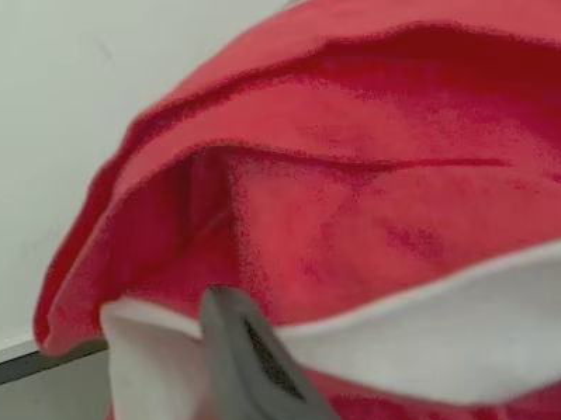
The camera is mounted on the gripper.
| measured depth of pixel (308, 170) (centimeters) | 11.9 |
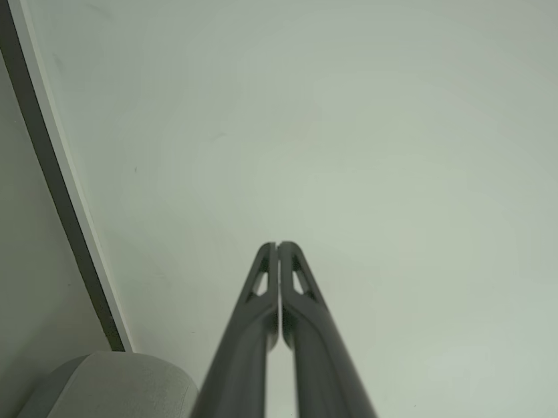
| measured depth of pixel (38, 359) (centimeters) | 64.5 |
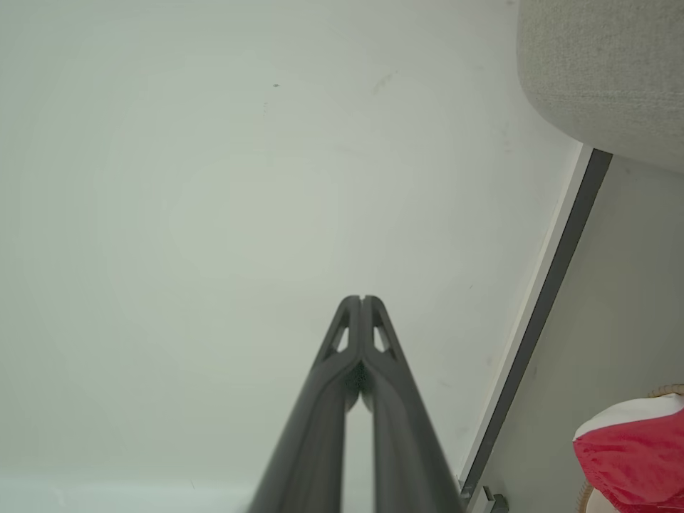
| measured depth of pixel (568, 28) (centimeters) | 24.3 |
